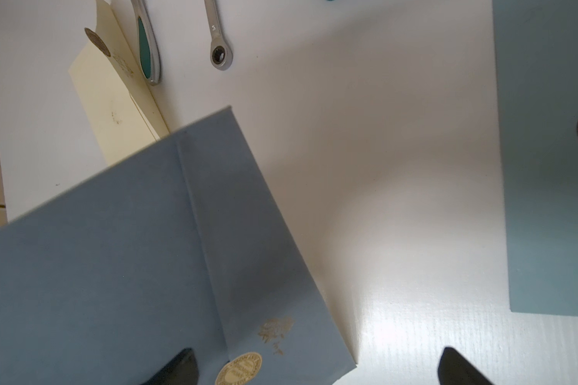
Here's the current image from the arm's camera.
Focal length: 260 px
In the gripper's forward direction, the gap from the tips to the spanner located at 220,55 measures 25 centimetres.
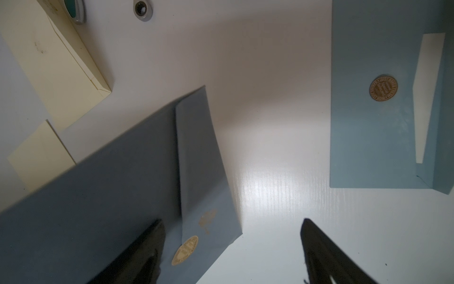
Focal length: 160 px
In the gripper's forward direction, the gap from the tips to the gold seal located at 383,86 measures 13 centimetres.
